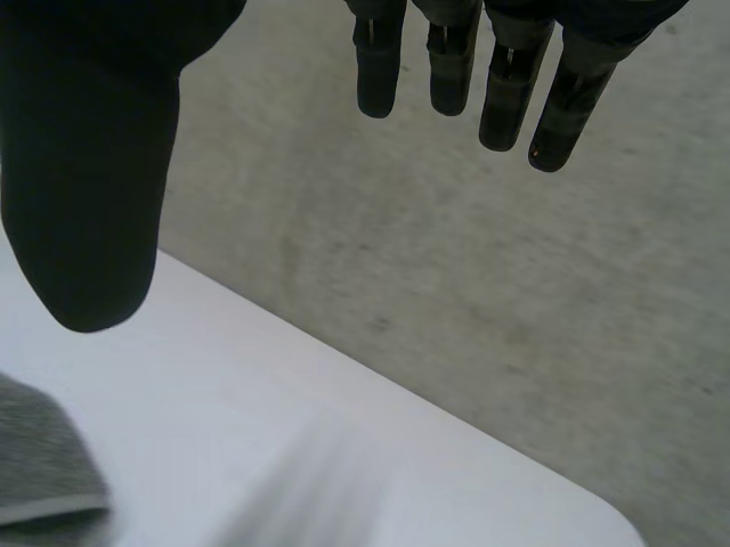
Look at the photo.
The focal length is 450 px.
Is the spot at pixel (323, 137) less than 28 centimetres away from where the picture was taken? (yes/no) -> No.
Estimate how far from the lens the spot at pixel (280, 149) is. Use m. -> 0.704 metres.
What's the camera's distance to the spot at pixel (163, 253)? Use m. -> 0.767 metres.
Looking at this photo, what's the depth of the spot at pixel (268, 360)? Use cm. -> 59.8 centimetres.
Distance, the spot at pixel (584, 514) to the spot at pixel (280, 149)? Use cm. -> 67.0 centimetres.
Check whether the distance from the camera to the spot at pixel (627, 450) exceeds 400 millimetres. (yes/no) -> Yes.
